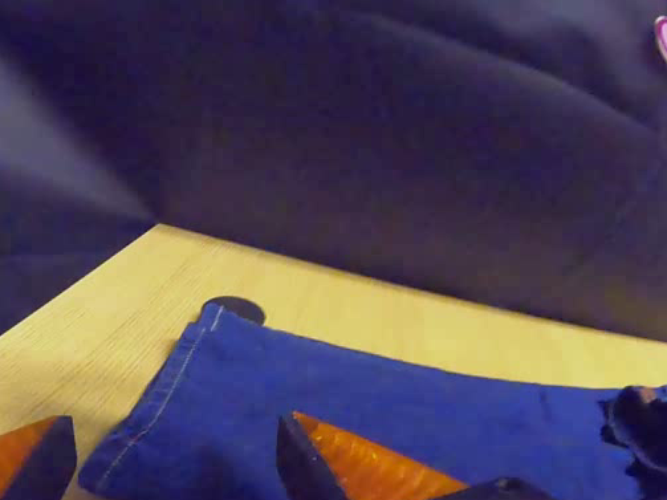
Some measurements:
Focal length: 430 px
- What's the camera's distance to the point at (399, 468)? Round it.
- Approx. 5 in.
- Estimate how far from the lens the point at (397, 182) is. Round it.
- Approx. 15 in.
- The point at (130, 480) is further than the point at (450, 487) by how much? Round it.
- Approx. 3 in.
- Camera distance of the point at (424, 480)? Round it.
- Approx. 4 in.
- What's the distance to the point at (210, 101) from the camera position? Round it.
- Approx. 13 in.
